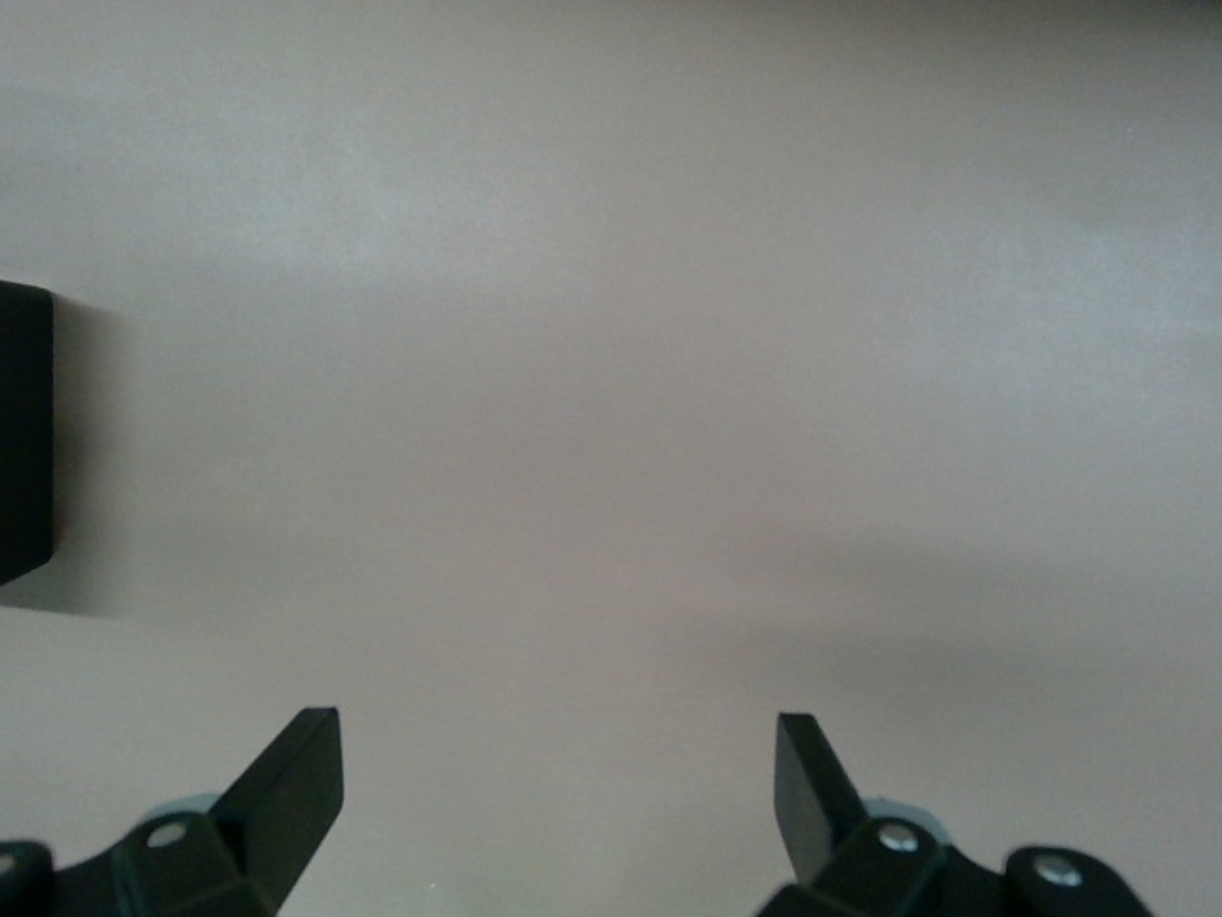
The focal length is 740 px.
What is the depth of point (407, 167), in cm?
54.3
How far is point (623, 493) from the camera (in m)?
0.58
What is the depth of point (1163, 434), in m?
0.56
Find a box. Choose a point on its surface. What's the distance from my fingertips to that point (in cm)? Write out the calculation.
Where the fingertips would meet: at (567, 730), depth: about 16.4 cm
Box: at (25, 428), depth: about 55.3 cm
Ahead = object depth - fingertip depth = 55.3 - 16.4 = 38.9 cm
Right of the fingertips: about -43.5 cm
Down from the fingertips: about -8.4 cm
Distance = sqrt(ahead^2 + right^2 + down^2) = sqrt(38.9^2 + (-43.5)^2 + (-8.4)^2) = 59.0 cm
